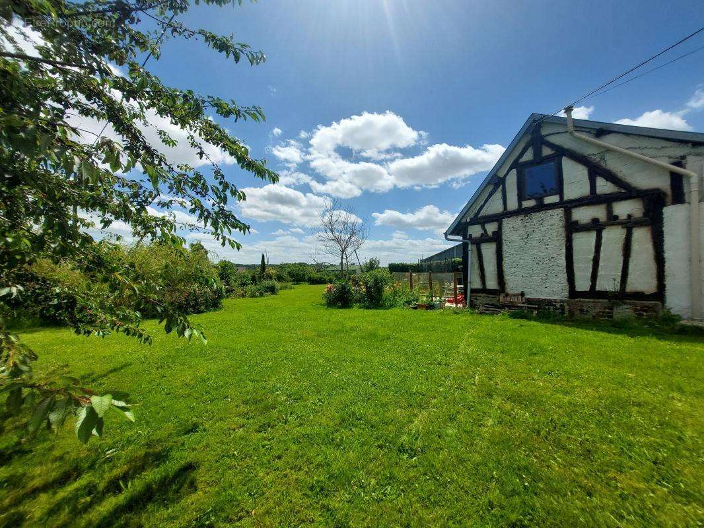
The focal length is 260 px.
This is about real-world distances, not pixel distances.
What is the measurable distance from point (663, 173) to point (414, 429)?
919 cm

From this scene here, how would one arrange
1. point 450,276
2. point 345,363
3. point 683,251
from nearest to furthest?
point 345,363
point 683,251
point 450,276

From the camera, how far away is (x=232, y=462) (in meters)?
2.65

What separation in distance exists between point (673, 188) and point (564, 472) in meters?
8.32

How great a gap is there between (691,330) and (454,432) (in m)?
7.16

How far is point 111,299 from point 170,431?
1765 millimetres

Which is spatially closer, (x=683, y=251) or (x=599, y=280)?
(x=683, y=251)

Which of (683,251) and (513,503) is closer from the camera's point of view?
(513,503)

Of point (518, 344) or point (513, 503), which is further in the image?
point (518, 344)

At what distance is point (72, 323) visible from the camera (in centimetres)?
270

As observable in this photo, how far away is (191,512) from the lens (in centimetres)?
213

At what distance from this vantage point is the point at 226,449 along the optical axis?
2.83m

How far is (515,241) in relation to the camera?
9.47 meters

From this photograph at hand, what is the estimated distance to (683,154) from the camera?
639 cm

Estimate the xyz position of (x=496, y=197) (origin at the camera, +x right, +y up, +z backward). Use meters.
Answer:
(5.69, 2.63, -10.10)

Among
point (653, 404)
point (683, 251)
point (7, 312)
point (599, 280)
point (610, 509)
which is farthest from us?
point (599, 280)

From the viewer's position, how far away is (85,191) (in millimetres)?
1859

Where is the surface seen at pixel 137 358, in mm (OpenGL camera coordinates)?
(-4868, -2146, -5832)

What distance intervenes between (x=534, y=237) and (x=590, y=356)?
5.32 m

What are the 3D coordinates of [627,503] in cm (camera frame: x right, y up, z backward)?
(218, -190, -204)

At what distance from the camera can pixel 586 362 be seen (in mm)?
4484

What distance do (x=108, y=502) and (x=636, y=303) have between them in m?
10.8

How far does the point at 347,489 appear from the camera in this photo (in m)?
2.32
